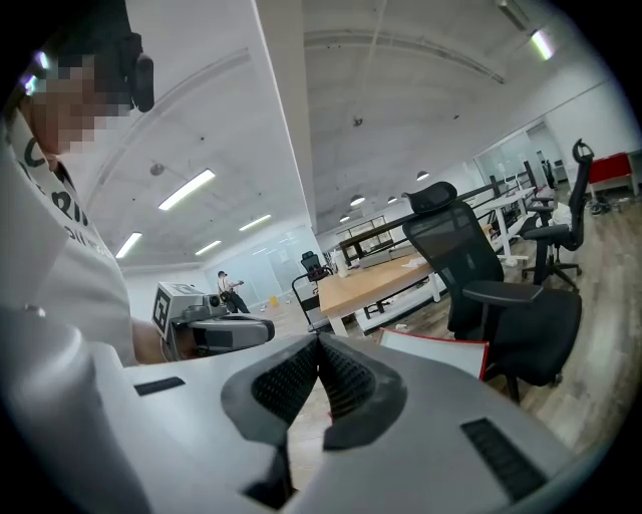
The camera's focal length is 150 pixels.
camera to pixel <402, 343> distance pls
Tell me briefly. 44 cm.
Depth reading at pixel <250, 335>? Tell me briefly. Estimated at 14 cm.
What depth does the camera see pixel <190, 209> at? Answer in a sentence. It's roughly 348 cm from the lens.
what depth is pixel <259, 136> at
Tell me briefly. 237 cm or so.
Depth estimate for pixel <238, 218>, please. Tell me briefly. Roughly 549 cm from the viewpoint.
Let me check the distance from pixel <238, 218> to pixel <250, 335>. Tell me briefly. Around 645 cm, point to point.
